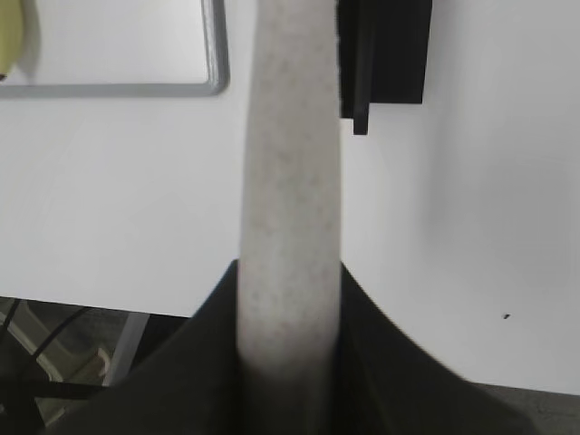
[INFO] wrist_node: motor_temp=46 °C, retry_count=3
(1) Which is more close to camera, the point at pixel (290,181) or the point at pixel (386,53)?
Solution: The point at pixel (290,181) is closest.
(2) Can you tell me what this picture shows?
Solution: A blurry, pale grey elongated object fills the middle of the view above a white tabletop, with a black object and part of a grey-rimmed white item near the top edge.
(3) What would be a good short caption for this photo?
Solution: Blurry grey object over a white table
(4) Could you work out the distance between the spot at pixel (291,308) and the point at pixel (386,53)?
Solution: approx 20.0 centimetres
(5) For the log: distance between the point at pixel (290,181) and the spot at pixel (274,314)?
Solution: The distance is about 2.5 centimetres.
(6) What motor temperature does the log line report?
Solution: 46 °C
